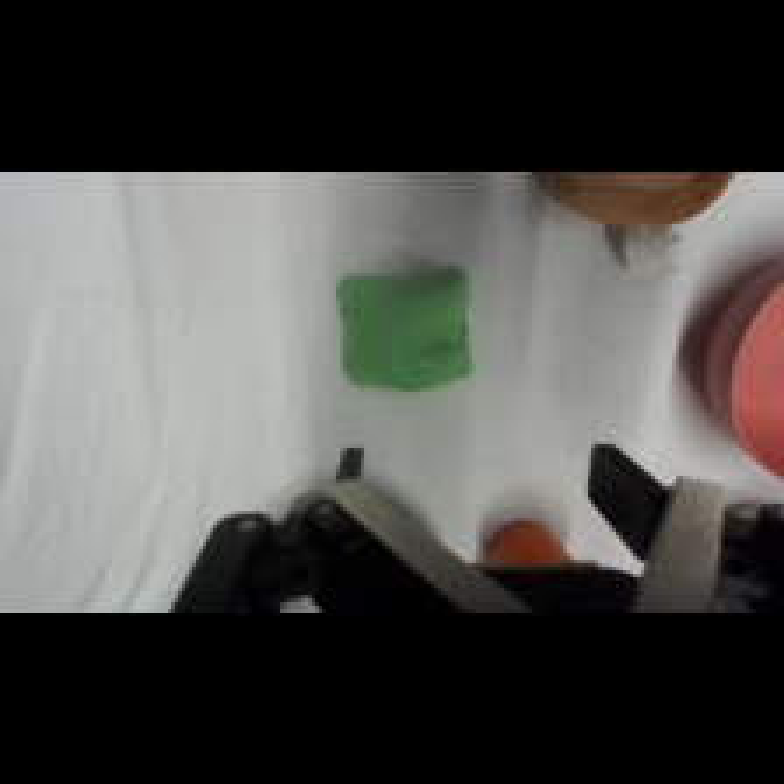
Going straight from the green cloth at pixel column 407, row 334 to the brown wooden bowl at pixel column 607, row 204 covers 0.140 metres.
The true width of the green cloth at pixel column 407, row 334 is 0.094 metres.
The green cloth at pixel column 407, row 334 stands 0.034 metres high.
